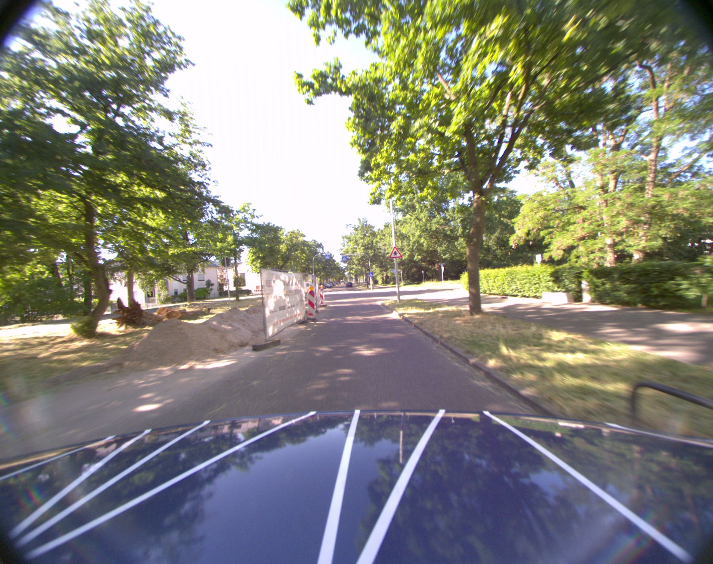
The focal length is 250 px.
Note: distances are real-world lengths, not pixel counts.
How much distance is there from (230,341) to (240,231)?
20.6 metres

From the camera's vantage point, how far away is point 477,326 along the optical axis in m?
6.71

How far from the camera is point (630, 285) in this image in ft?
24.4

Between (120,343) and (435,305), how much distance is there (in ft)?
42.2

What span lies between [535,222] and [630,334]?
556 inches

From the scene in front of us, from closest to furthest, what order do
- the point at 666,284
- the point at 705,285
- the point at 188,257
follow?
the point at 705,285 → the point at 666,284 → the point at 188,257

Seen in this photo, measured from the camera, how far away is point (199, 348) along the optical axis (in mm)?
5989

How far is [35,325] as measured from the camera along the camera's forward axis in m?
14.9

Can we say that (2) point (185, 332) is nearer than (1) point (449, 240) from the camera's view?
Yes

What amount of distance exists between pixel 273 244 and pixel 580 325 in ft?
99.7

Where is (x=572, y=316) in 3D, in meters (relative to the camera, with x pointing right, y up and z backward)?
(6.61, -0.96, -7.72)

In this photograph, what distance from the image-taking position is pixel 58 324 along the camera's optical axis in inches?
611

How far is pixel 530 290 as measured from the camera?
1142 centimetres

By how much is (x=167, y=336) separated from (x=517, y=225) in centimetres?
2096

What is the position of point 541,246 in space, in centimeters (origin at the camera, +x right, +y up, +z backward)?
(3094, 637, -4224)

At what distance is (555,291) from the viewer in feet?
33.1

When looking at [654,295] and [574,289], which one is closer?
[654,295]

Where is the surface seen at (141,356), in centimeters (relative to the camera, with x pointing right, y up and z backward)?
(-487, -160, -563)

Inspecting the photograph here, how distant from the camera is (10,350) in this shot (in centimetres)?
771

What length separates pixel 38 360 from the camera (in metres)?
6.63

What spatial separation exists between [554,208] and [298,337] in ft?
59.9

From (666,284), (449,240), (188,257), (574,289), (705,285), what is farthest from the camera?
(449,240)
